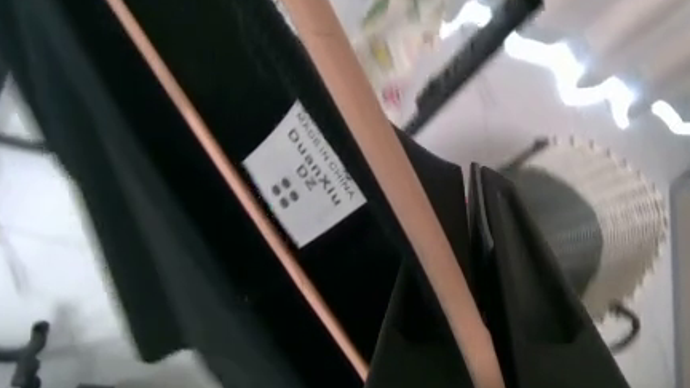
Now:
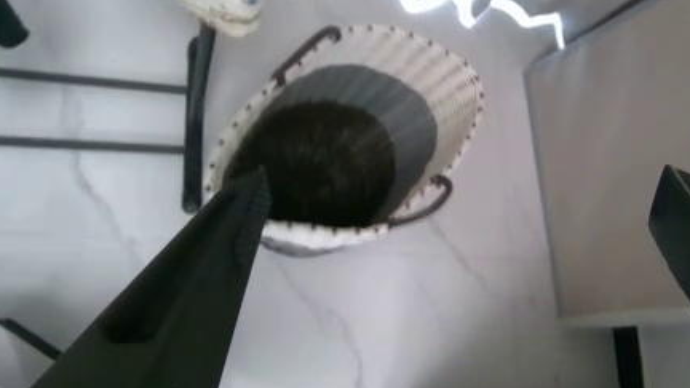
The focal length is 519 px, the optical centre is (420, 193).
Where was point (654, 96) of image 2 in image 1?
out of view
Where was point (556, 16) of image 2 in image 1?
out of view
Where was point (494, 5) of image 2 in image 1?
[653, 110]
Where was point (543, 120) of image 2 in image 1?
[683, 236]
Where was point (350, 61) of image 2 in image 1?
[530, 160]
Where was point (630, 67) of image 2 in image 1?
out of view
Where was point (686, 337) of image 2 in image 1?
out of view
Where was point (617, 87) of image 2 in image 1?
out of view
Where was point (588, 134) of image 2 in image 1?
out of view
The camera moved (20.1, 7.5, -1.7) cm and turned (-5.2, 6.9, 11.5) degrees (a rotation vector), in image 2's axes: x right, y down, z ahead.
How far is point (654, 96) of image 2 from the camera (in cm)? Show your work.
Same point in image 1: out of view, so can't triangulate
Depth: about 132.1 cm
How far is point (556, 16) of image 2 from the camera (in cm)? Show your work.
Same point in image 1: out of view, so can't triangulate
Depth: about 167.4 cm
